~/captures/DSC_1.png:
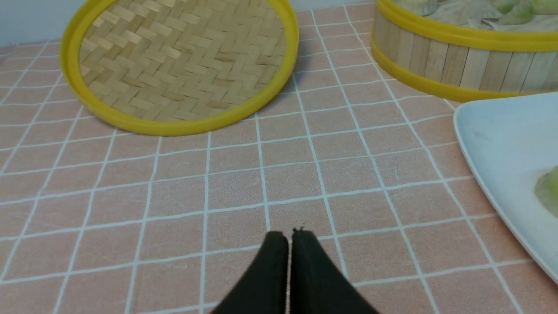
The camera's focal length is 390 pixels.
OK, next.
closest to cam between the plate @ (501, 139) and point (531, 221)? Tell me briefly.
That would be point (531, 221).
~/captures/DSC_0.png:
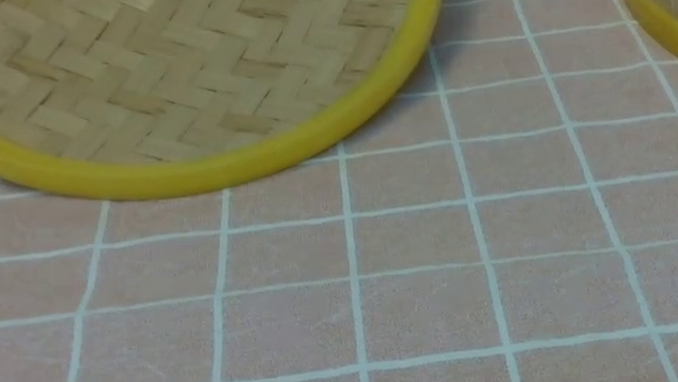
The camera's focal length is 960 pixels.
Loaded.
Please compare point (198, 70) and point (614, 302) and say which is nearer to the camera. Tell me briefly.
Point (614, 302) is in front.
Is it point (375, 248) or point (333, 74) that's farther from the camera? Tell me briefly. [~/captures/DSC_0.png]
The farther one is point (333, 74).
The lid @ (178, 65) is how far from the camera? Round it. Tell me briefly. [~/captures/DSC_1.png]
It's 45 cm away.
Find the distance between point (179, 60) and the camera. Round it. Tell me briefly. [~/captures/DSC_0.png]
The camera is 45 cm from point (179, 60).
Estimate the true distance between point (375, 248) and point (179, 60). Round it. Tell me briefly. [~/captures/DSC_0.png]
They're about 15 cm apart.
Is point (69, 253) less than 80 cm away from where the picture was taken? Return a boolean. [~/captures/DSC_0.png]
true
